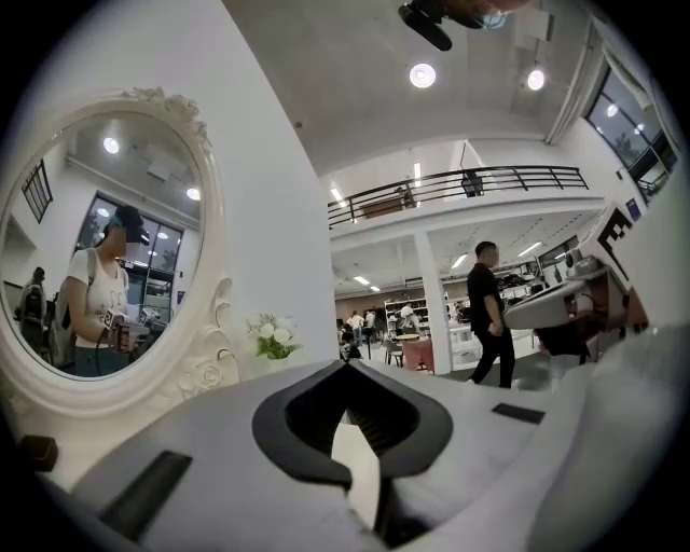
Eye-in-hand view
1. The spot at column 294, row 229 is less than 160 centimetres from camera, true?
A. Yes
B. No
A.
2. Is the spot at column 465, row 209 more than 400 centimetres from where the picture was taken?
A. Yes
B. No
B.
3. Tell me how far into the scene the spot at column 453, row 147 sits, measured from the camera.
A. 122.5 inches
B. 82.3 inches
A.
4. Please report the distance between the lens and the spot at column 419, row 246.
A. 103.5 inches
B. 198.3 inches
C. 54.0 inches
A.
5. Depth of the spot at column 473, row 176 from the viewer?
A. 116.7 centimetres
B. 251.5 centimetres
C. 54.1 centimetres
B.
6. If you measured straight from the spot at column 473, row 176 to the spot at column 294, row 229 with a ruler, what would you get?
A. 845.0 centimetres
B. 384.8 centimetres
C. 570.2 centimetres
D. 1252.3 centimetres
B.
